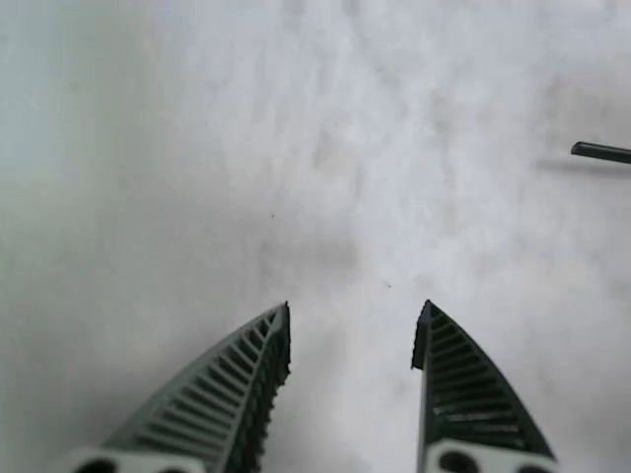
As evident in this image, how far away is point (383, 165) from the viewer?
0.446 feet

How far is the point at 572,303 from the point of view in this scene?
134 mm

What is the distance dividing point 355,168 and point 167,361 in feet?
0.289

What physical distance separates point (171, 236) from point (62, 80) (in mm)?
61

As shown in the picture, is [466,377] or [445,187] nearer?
[466,377]

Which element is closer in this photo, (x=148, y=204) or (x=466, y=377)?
(x=466, y=377)

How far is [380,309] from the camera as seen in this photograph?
0.140 meters

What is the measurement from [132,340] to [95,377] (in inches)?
0.77

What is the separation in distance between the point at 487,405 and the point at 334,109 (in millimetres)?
90

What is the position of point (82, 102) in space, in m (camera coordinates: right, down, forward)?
(-0.072, -0.041, 0.146)

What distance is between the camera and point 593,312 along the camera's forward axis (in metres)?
0.134

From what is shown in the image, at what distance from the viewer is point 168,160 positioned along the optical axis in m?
0.144

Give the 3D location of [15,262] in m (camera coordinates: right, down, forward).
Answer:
(-0.099, 0.011, 0.153)

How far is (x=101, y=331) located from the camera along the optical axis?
15.1 cm

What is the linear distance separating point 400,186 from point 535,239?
42mm

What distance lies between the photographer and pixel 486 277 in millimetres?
136

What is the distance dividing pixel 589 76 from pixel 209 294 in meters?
0.130

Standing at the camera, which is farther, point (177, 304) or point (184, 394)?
point (177, 304)

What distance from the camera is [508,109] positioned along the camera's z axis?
0.131 meters

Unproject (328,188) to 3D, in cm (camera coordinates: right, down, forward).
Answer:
(0.7, -1.3, 13.8)

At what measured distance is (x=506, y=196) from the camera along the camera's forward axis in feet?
0.437
